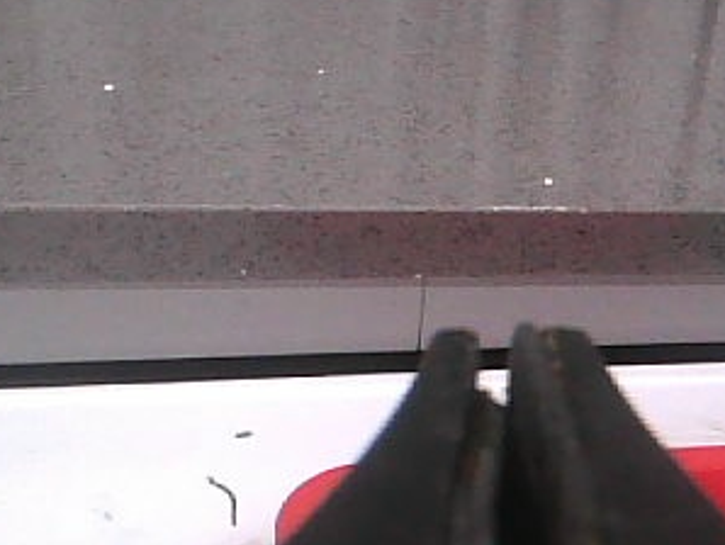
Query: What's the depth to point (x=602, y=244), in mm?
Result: 603 millimetres.
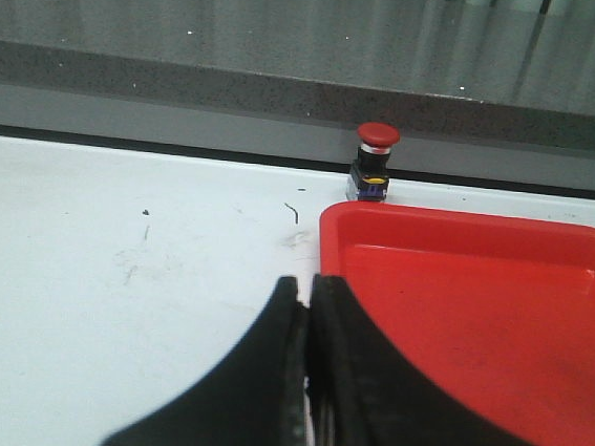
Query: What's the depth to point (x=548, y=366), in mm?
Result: 338 millimetres.
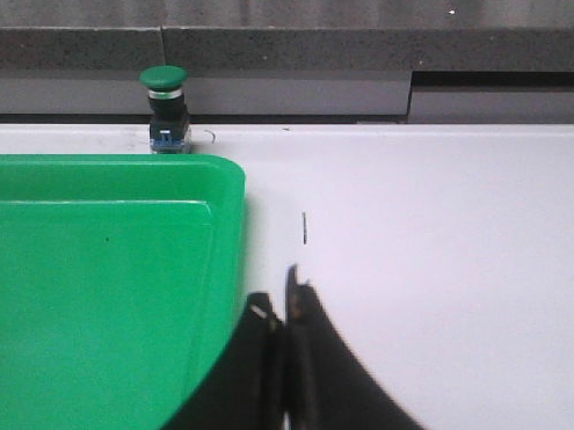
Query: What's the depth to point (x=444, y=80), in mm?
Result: 529 millimetres.
